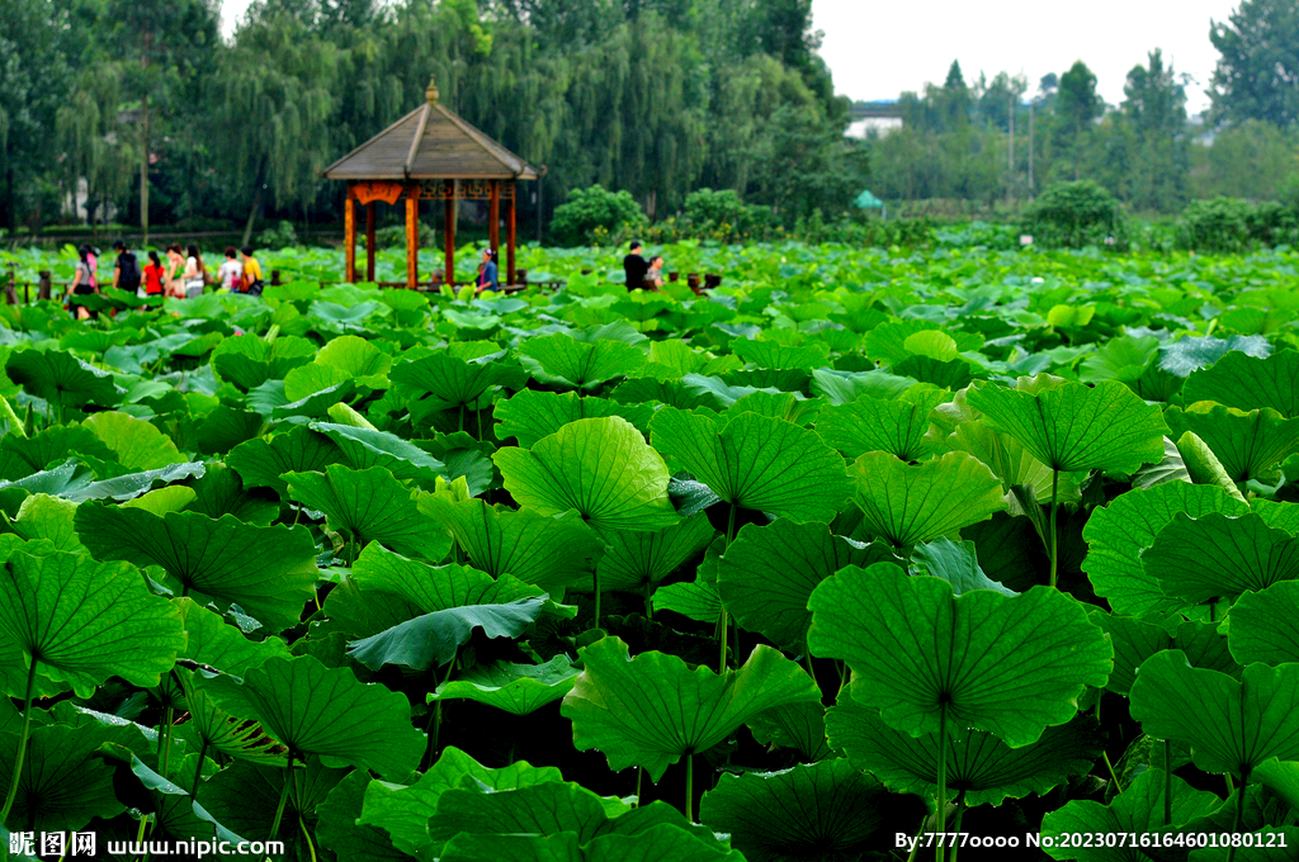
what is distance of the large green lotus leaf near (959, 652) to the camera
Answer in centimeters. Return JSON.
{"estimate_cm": 352}
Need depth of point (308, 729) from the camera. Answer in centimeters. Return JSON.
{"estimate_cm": 357}
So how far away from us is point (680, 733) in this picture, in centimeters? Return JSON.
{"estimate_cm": 356}
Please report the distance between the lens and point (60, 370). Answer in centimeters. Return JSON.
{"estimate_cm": 414}
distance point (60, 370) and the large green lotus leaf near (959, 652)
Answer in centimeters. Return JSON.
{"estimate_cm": 220}
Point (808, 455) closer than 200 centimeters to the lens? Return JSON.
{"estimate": false}
